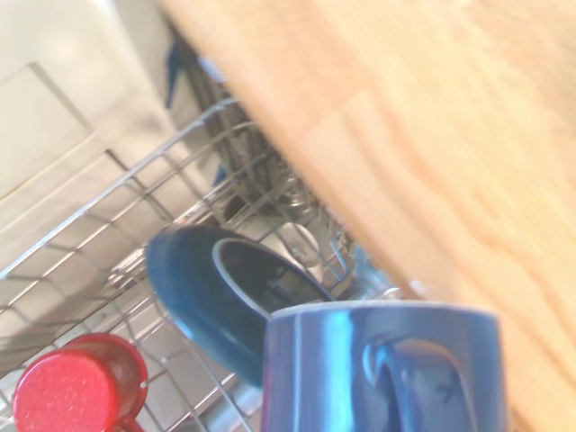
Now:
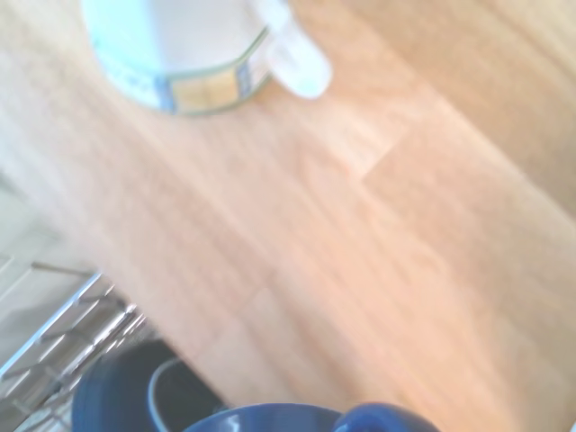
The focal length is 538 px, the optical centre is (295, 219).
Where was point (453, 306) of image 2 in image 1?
[535, 125]
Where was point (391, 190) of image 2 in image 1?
[488, 18]
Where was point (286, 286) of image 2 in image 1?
[384, 90]
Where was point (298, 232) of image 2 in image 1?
[399, 44]
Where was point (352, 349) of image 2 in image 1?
[438, 151]
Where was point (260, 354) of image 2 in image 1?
[355, 144]
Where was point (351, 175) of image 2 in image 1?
[452, 1]
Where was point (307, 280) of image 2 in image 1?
[403, 87]
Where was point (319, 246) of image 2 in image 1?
[418, 58]
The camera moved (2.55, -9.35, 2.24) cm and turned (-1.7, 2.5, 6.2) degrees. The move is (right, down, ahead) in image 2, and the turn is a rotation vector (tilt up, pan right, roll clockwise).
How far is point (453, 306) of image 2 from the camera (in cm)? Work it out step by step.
In image 1: (535, 125)
Lens distortion: small
With the camera's turn undone = (535, 125) rotated by (1.7, -2.5, -6.2) degrees = (497, 86)
Shift in y = 86 - 306 = -220 px
Pixels from centre = 86 - 219 = -133 px
Depth = (focal length * move down - pixels from centre * move ahead) / shift = (538 * (-9.35) - (-133) * 2.24) / (-220) = (-5030.3 - (-297.92)) / (-220) = -4732.38 / (-220) = 21.5 cm
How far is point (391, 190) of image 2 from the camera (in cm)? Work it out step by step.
In image 1: (488, 18)
Lens distortion: small
With the camera's turn undone = (488, 18) rotated by (1.7, -2.5, -6.2) degrees = (441, -16)
Shift in y = -16 - 190 = -206 px
Pixels from centre = -16 - 219 = -235 px
Depth = (focal length * move down - pixels from centre * move ahead) / shift = (538 * (-9.35) - (-235) * 2.24) / (-206) = (-5030.3 - (-526.4)) / (-206) = -4503.9 / (-206) = 21.9 cm
